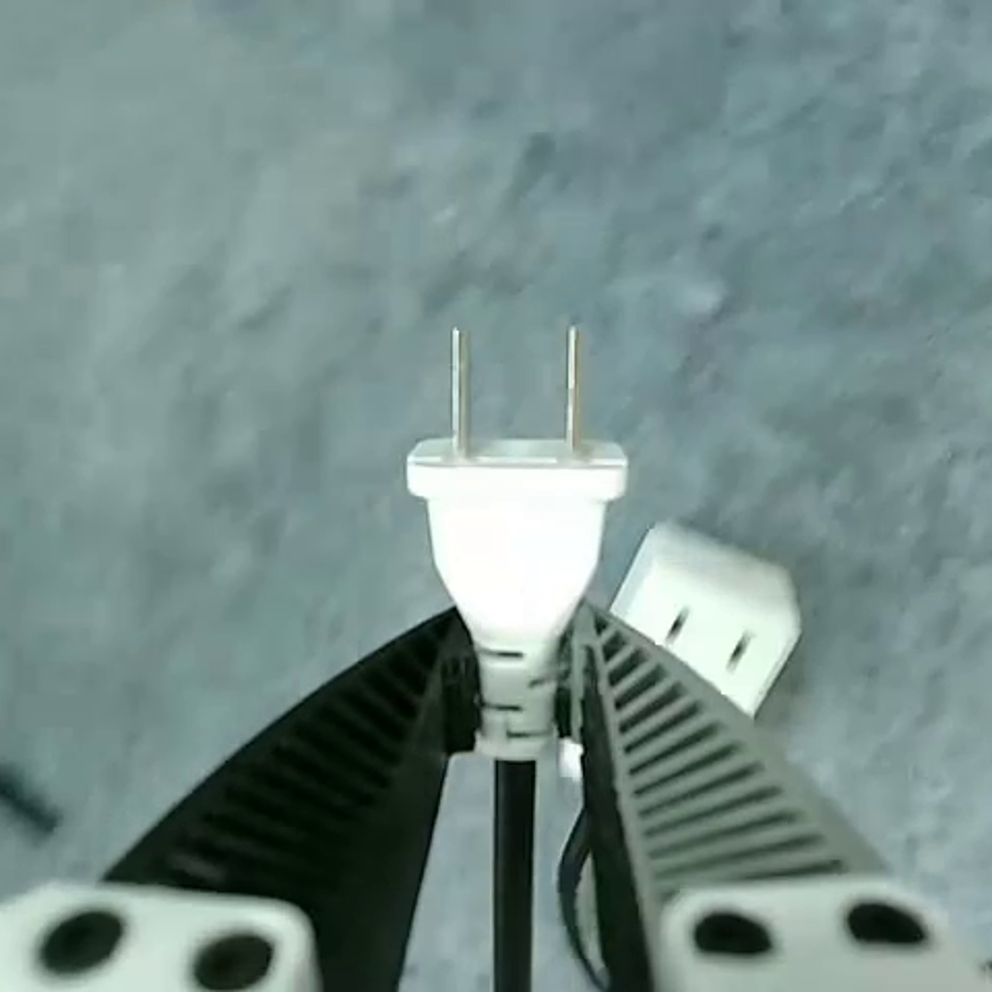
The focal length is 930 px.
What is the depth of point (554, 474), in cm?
10.6
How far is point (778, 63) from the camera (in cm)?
14.4
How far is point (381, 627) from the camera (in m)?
0.191
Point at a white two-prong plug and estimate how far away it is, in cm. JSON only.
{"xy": [515, 507], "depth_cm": 10.9}
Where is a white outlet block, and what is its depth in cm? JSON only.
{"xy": [699, 598], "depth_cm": 17.0}
